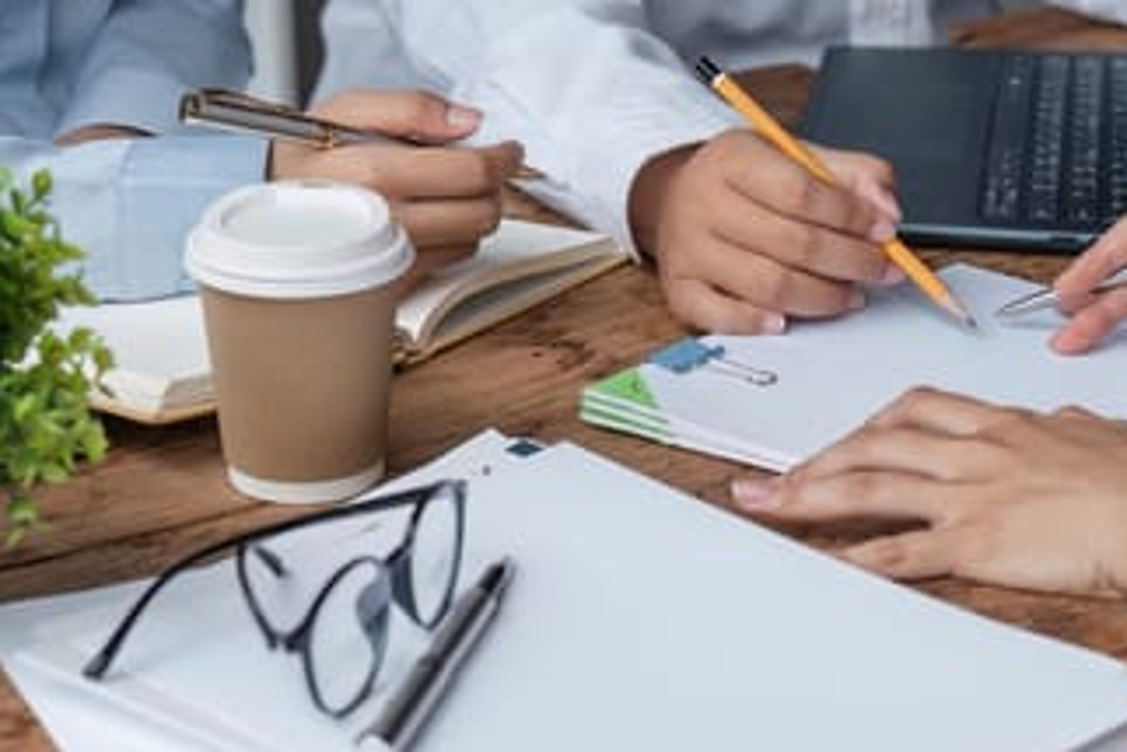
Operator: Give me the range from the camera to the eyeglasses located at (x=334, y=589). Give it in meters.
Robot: Its depth is about 1.194 meters.
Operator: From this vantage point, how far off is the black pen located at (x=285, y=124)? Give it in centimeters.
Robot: That's 148.9 centimeters.
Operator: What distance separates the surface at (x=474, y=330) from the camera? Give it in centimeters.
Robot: About 147.2 centimeters.
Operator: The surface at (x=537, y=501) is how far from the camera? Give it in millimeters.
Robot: That's 1271 millimeters.
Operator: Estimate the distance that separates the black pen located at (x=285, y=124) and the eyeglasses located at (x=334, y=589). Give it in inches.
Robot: About 13.7 inches.
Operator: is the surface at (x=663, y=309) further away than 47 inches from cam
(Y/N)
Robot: Y
